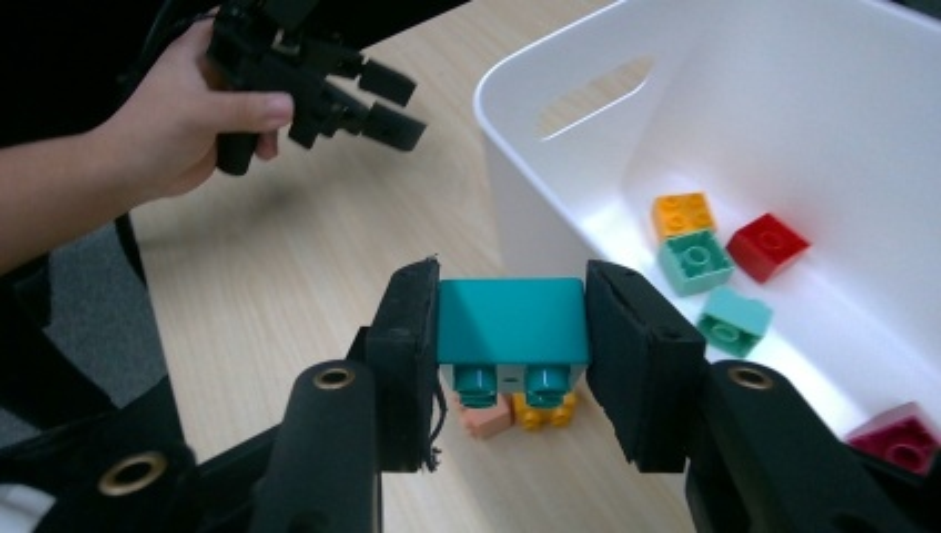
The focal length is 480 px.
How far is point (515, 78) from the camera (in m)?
0.229
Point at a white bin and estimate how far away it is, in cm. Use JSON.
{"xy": [780, 116], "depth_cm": 27.2}
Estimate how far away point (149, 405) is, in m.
0.398
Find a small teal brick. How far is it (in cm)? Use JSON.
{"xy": [733, 320], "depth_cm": 25.7}
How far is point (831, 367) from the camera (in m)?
0.267
